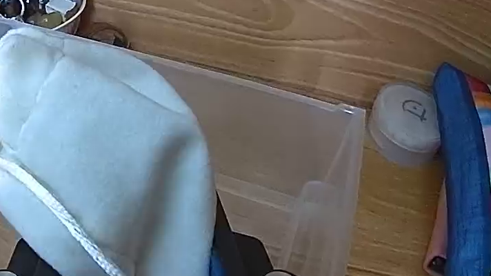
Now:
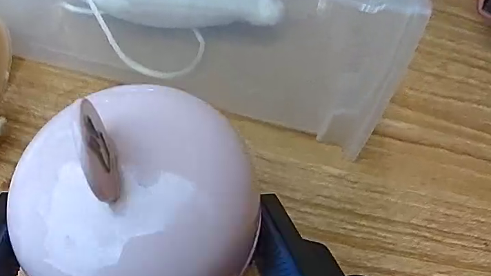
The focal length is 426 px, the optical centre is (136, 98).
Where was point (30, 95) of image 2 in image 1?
out of view
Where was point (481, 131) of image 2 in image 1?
out of view
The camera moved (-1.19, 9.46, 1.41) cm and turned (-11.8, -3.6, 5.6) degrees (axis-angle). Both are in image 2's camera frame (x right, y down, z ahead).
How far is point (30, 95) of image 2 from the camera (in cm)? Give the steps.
Same point in image 1: out of view, so can't triangulate
Depth ~ 19.1 cm
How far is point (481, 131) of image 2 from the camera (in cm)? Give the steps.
Same point in image 1: out of view, so can't triangulate
Depth ~ 14.6 cm
